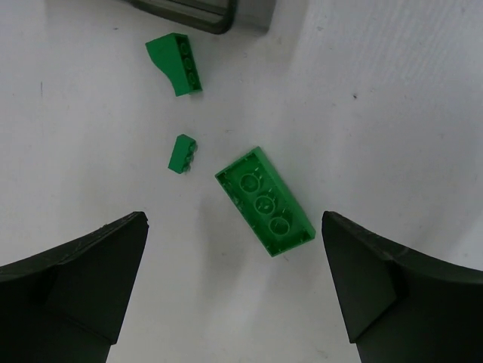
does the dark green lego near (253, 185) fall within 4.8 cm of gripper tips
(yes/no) Yes
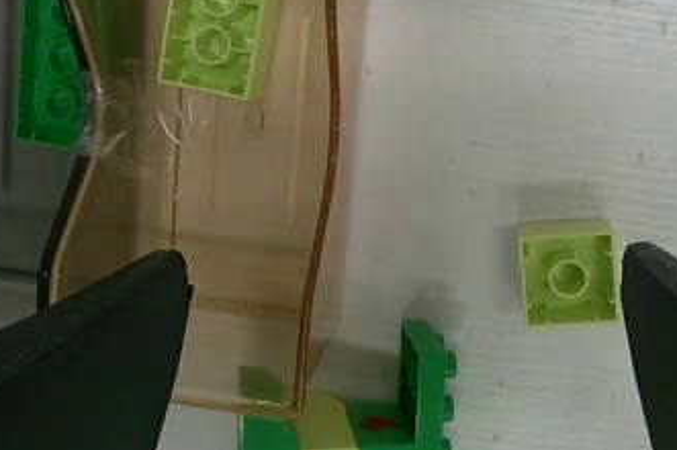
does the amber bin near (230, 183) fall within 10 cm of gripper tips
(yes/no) No
